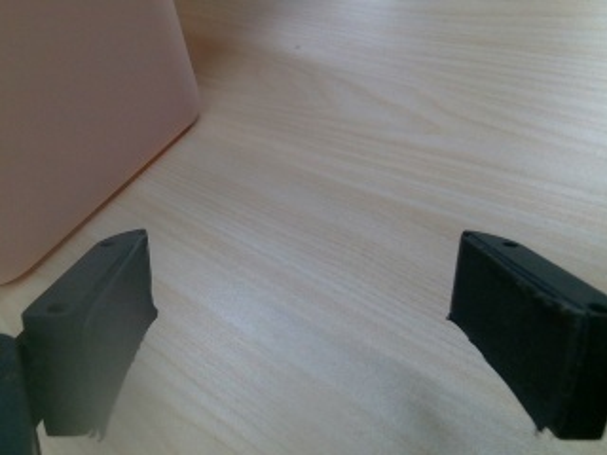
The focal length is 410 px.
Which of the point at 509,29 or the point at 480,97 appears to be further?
the point at 509,29

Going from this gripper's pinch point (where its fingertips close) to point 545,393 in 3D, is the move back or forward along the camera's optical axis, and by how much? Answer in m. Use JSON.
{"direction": "back", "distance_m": 0.037}

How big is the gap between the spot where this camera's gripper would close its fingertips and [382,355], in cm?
4.8

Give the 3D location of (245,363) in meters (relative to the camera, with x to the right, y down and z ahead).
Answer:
(-0.020, 0.045, 0.136)

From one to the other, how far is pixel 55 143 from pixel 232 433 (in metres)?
0.123

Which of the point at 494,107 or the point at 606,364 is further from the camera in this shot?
the point at 494,107

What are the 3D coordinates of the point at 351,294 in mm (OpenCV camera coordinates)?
(17, 24, 149)

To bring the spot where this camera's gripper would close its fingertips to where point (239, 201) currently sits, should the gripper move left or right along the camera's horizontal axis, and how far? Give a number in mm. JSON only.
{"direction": "left", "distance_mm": 26}

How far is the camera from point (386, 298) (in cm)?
14.7

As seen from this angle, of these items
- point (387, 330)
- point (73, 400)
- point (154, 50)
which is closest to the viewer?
point (73, 400)

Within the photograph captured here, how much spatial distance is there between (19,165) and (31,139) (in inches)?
0.42

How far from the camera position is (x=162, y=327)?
14.7 cm

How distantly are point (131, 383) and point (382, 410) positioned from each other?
0.270 feet

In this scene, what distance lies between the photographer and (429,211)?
0.168 meters

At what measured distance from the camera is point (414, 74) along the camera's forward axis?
0.223 metres

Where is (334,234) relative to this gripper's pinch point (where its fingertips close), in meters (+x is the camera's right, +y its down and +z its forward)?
(0.014, -0.006, 0.053)

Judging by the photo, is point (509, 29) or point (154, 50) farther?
point (509, 29)

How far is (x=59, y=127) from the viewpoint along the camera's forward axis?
0.487ft

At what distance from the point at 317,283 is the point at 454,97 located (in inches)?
4.81

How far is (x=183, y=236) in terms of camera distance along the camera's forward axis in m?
0.171

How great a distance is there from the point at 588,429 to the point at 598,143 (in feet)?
0.486

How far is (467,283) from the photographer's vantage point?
95 millimetres

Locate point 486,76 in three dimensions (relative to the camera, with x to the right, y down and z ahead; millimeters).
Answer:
(91, -76, 216)

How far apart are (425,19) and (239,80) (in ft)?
0.389

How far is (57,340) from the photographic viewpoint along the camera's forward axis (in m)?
0.060

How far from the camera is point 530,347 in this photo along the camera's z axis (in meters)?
0.078

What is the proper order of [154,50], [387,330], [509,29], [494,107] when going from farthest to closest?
[509,29] → [494,107] → [154,50] → [387,330]
